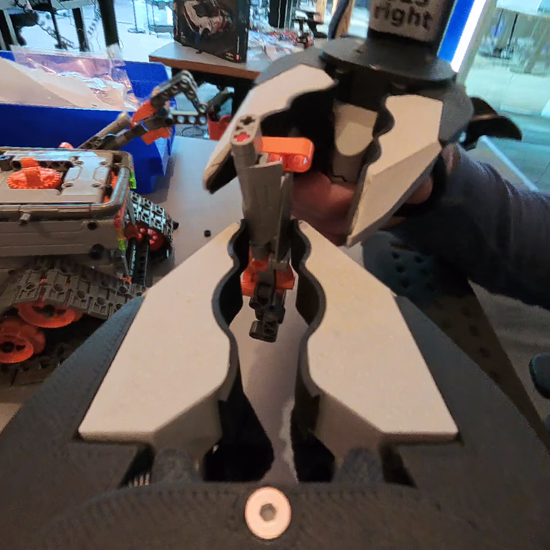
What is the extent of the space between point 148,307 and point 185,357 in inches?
0.81

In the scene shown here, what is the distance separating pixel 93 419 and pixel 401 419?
2.18 inches

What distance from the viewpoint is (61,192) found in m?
0.218

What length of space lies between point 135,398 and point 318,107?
154mm

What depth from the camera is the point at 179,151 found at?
1.766 feet

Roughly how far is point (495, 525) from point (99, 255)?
0.221 metres

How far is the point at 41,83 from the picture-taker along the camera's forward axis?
36.1 cm

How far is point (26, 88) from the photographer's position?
13.55 inches

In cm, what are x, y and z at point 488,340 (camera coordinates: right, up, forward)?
(17.2, -5.2, 29.6)

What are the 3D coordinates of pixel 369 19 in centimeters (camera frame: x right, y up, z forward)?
(5.4, 14.8, 20.4)

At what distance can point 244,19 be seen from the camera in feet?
4.488

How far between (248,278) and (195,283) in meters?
0.049

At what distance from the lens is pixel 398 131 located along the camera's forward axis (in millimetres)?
146

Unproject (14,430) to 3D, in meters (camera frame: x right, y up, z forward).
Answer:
(-0.046, -0.027, 0.064)

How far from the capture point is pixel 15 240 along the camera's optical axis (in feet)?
0.681

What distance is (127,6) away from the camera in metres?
4.347

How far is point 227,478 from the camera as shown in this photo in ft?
0.710
